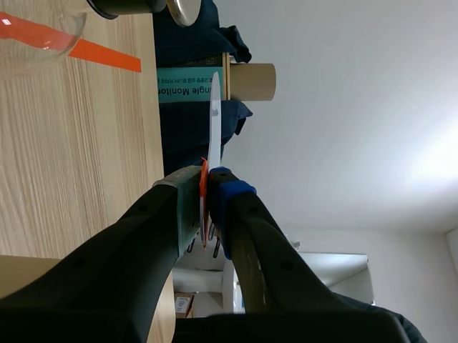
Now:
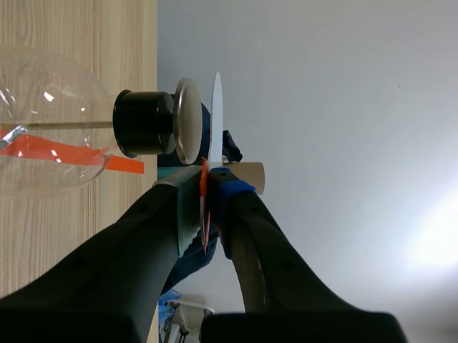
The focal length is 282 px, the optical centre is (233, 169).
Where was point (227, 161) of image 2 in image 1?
[234, 61]
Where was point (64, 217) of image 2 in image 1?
[50, 114]
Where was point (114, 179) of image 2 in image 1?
[105, 76]
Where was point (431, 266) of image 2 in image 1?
[436, 179]
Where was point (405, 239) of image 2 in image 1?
[414, 153]
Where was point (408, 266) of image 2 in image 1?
[413, 179]
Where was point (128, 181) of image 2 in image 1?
[123, 80]
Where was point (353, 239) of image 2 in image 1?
[361, 151]
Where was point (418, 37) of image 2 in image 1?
out of view
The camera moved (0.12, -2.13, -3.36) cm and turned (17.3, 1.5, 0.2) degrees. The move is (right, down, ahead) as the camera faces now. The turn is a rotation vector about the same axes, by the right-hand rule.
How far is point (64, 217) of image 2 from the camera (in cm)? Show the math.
In image 1: (50, 114)
Lens distortion: small
With the camera's turn undone = (50, 114) rotated by (-17.3, -1.5, -0.2) degrees = (42, 200)
Disparity in x = 42 - 64 = -22 px
Pixels from centre = 42 - 233 = -191 px
Depth = (focal length · move right - pixels from centre · move ahead) / disparity = (282 · 0.12 - (-191) · (-3.36)) / (-22) = (33.84 - 641.76) / (-22) = -607.92 / (-22) = 27.6 cm
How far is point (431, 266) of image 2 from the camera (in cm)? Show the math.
In image 1: (436, 179)
Lens distortion: small
With the camera's turn undone = (436, 179) rotated by (-17.3, -1.5, -0.2) degrees = (436, 266)
Disparity in x = 436 - 431 = 5 px, too small to triangulate
Depth by eye ≈ 154.6 cm
